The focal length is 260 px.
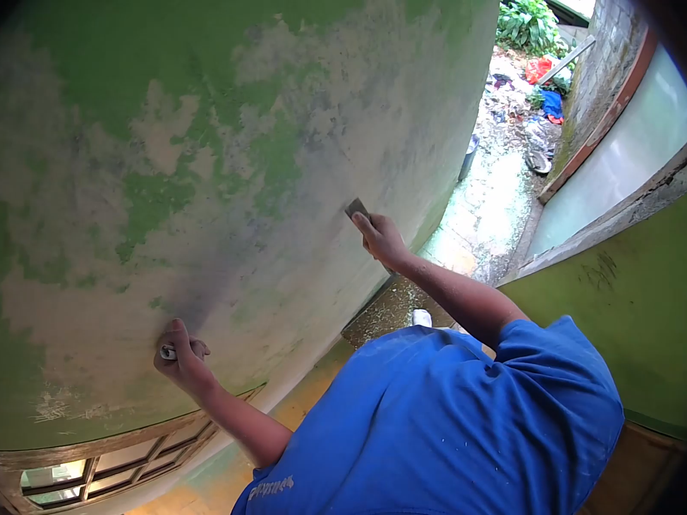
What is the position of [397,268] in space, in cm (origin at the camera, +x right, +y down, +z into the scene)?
(9.5, 1.9, 45.9)

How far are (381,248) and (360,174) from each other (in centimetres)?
13.3

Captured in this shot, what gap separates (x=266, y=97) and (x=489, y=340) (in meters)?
0.44

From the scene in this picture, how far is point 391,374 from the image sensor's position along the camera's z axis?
0.30 m

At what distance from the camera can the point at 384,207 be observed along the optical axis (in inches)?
24.36

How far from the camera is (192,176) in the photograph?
18.5 cm

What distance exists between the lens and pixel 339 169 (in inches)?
14.40

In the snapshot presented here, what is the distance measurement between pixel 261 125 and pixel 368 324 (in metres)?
1.31

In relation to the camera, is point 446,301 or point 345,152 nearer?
point 345,152

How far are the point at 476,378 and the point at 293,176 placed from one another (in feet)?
0.96

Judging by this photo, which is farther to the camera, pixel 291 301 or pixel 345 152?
pixel 291 301

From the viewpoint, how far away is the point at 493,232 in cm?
174.9

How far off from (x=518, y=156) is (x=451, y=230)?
100.1cm

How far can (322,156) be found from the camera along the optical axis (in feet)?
1.03

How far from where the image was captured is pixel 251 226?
296mm

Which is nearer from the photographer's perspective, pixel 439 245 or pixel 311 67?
pixel 311 67

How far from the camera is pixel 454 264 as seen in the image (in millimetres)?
1725

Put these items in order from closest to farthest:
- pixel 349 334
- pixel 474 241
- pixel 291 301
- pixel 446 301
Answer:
pixel 446 301
pixel 291 301
pixel 349 334
pixel 474 241

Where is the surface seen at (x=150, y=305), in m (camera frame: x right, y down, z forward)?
(-0.207, 0.049, 0.225)

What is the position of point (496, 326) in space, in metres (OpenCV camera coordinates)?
(0.240, 0.103, 0.349)

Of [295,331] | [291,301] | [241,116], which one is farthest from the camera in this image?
[295,331]

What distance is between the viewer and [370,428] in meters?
0.22

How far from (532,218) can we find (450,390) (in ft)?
6.74
